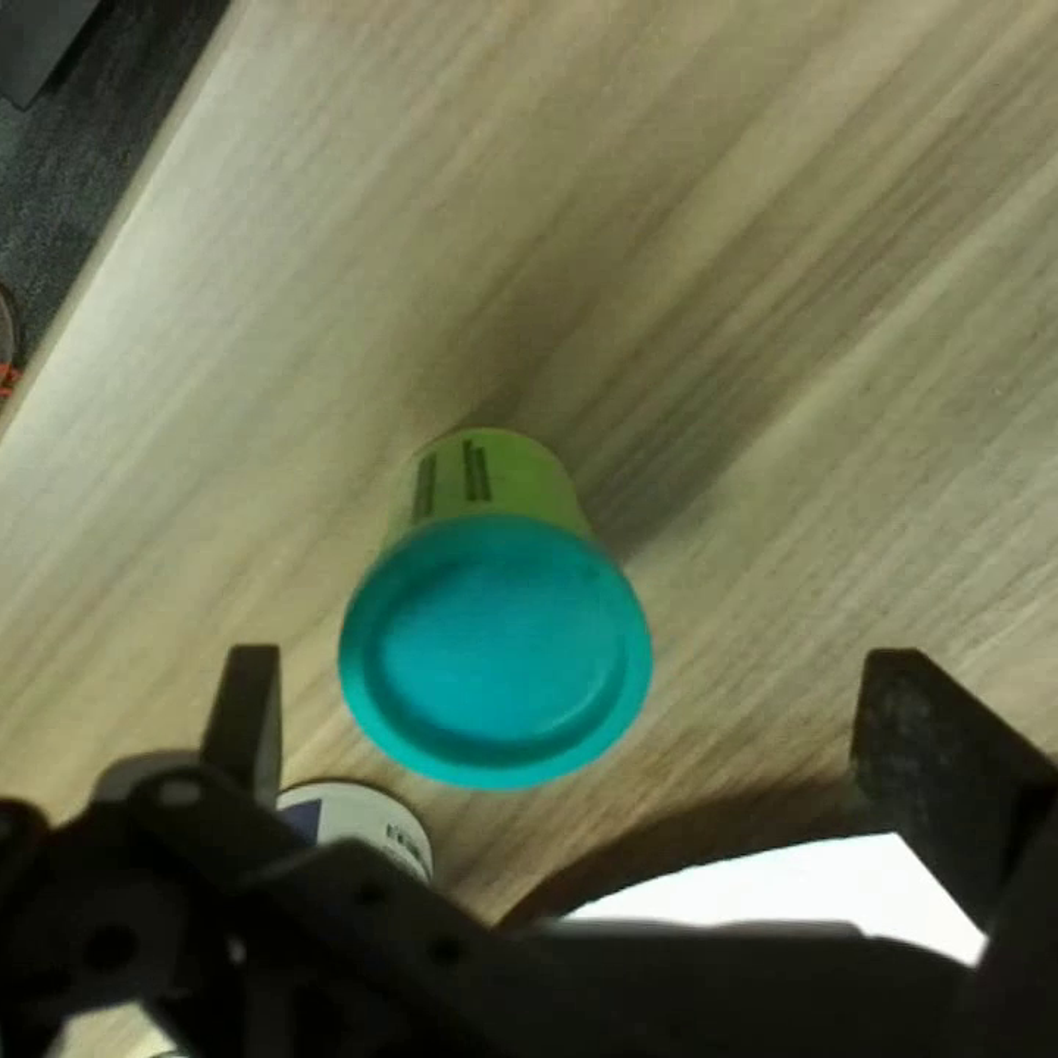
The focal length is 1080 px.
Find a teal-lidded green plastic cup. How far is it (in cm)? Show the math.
Location: (491, 641)
Edge pixels: (377, 563), (649, 682)
Apparent span = √((649 - 377)² + (682 - 563)²) = 297 px
Actual span ≈ 4.8 cm
Depth = focal length × actual span / apparent span = 1080 × 4.8 / 297 = 17.5 cm
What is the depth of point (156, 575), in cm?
23.5
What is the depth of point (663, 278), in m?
0.196
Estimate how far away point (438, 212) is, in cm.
19.3
